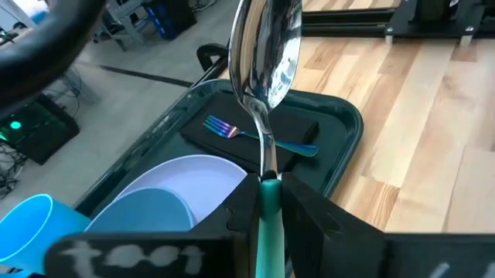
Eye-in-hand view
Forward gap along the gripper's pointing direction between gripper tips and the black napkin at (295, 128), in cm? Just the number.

25.5

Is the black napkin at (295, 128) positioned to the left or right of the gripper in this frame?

right

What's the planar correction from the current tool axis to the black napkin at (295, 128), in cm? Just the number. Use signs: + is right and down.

(5.6, 5.2)

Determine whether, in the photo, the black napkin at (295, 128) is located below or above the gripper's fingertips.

above

